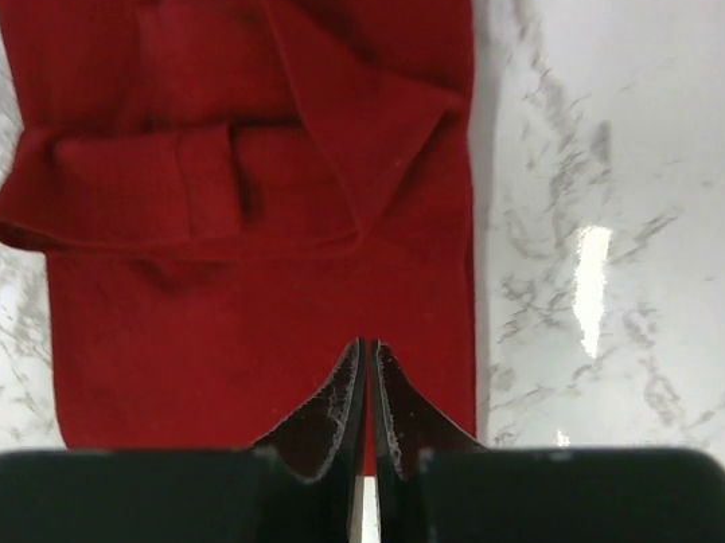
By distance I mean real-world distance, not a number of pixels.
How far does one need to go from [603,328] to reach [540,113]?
0.299 ft

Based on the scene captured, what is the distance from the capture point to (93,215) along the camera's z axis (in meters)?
0.217

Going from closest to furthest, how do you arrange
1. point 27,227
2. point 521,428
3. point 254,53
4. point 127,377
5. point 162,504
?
point 162,504 < point 254,53 < point 27,227 < point 521,428 < point 127,377

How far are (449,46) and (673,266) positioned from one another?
0.121m

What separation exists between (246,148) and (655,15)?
15.4 centimetres

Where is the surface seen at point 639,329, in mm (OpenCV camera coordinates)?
(113, 24, 211)

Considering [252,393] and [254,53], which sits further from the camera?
[252,393]

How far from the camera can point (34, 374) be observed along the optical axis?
30.9 cm

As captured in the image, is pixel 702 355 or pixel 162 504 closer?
pixel 162 504

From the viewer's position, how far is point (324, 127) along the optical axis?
167 millimetres

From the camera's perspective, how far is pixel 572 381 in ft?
0.732

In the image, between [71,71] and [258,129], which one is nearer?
[258,129]

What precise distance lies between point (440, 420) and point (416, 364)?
0.130 metres

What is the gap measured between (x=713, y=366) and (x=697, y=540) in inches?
8.47

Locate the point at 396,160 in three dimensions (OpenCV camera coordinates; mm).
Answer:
(11, -36, 172)

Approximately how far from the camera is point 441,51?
0.625ft

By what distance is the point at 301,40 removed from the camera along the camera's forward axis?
0.170m

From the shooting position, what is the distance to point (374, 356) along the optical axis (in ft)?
0.425

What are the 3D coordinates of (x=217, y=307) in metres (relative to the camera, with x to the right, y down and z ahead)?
(-0.063, 0.016, 0.230)

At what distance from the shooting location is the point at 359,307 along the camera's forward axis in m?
0.221

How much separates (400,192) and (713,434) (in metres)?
0.165

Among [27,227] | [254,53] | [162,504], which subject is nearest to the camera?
[162,504]

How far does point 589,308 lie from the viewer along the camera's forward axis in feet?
0.702
